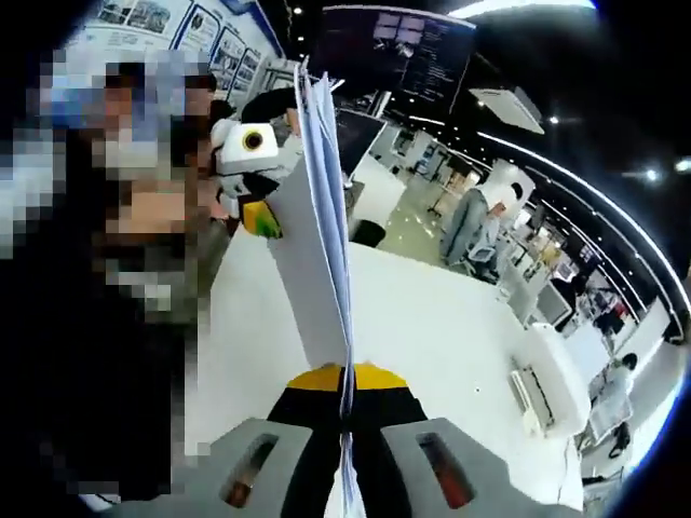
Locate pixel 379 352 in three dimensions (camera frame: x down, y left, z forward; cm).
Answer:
(17.7, -6.5, 41.9)

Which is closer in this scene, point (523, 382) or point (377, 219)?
point (523, 382)

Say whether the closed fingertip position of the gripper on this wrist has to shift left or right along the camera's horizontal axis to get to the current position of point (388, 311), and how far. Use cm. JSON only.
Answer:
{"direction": "right", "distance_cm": 8.8}

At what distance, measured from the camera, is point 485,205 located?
7.443 feet

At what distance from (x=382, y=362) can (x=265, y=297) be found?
257 millimetres

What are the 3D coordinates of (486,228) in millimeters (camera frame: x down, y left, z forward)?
(-427, -1749, 2435)

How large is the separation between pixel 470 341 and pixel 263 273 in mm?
580

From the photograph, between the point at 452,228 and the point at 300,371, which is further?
the point at 452,228

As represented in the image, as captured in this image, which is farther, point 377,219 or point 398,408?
point 377,219

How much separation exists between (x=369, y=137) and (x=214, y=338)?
67.7 centimetres

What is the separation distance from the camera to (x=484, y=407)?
379mm

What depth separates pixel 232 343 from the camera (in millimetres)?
308

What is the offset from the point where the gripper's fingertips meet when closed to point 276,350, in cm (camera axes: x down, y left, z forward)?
(8.7, 12.4, 20.9)

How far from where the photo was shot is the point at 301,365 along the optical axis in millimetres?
333

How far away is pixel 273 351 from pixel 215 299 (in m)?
0.142

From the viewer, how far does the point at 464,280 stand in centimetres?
88.5

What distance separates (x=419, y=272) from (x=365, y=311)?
34.2cm

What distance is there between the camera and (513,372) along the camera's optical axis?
482 mm

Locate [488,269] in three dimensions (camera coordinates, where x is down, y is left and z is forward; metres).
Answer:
(0.100, -2.048, 2.821)

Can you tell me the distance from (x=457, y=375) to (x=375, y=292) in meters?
0.293

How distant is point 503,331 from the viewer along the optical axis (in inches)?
27.09

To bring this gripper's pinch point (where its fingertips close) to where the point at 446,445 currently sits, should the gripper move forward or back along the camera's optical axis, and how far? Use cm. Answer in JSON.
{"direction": "back", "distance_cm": 8.4}

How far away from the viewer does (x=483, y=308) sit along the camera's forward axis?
0.756 m

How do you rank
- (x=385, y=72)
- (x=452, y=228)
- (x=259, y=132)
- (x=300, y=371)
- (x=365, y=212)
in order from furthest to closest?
(x=452, y=228) → (x=365, y=212) → (x=385, y=72) → (x=300, y=371) → (x=259, y=132)

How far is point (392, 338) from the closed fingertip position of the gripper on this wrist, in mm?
362

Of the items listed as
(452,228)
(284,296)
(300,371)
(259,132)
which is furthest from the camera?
(452,228)

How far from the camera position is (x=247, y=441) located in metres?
0.046
